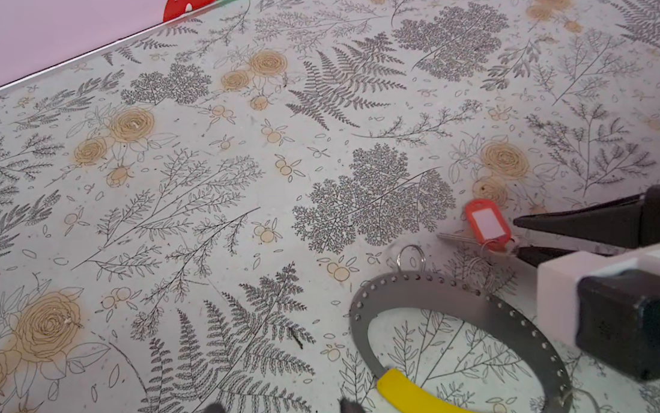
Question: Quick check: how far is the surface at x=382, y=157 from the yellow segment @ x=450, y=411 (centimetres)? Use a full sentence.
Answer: Measured in 3D, the distance from the surface at x=382, y=157 to the yellow segment @ x=450, y=411 is 18.5 centimetres.

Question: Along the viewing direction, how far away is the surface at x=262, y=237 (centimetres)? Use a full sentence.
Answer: The surface at x=262, y=237 is at a depth of 29.6 centimetres.

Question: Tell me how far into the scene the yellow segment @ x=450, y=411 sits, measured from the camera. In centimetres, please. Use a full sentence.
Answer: The range from the camera to the yellow segment @ x=450, y=411 is 24.6 centimetres.

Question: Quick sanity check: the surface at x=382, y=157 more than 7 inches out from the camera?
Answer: Yes.

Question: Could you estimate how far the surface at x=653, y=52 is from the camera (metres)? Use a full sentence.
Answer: From the lens, the surface at x=653, y=52 is about 0.472 metres away.

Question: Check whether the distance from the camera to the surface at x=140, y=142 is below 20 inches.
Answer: Yes.

